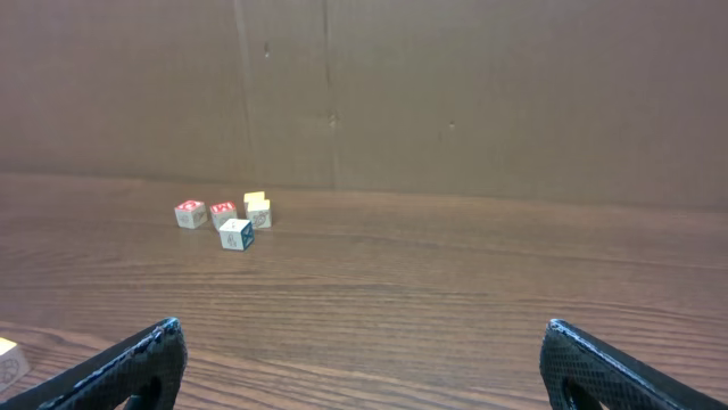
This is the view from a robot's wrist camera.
Q1. what is distance of point <410, 37> to the camera
Use cm.
A1. 53.2cm

Q2. What's the depth to point <428, 334>, in cm?
A2. 34.0cm

Q3. Which is farther from the spot the photo was taken from, point <233, 82> or point <55, 265>?
A3. point <233, 82>

Q4. Nearer to camera: point <26, 366>, or point <635, 256>?
A4. point <26, 366>

Q5. What's the camera depth reading for point <158, 247>, in cm?
A5. 48.9cm

